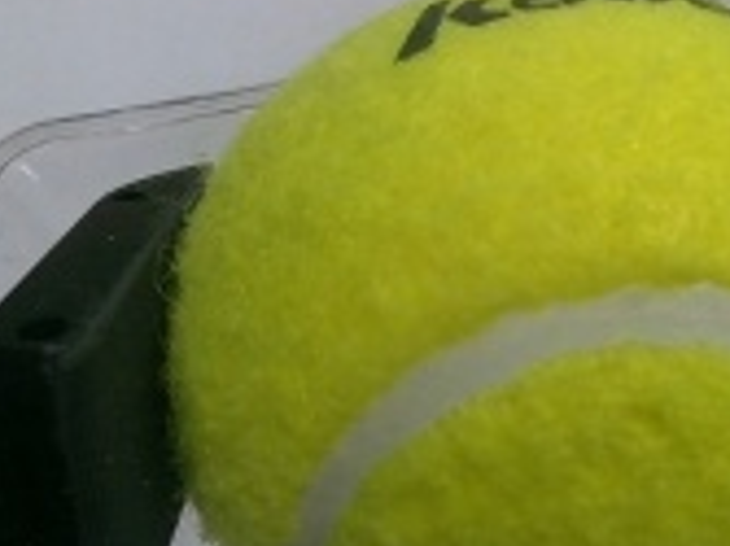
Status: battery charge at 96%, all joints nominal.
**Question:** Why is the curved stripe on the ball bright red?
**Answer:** The curved stripe isn't red; it's a pale grey-white.

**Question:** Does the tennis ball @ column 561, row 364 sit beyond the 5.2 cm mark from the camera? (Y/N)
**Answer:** Y.

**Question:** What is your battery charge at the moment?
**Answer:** It's at 96%.

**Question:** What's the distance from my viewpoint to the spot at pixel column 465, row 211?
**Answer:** 6.9 cm.

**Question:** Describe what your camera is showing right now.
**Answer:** A fuzzy yellow-green tennis ball fills most of the view, with a pale curved seam and part of some dark lettering near the top. A dark, angular part sits against its left side, and a clear, thin-edged piece shows behind it against a plain pale grey background.

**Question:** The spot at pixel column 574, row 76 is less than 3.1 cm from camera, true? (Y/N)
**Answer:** N.

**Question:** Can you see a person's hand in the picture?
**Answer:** No, there's no hand in view.

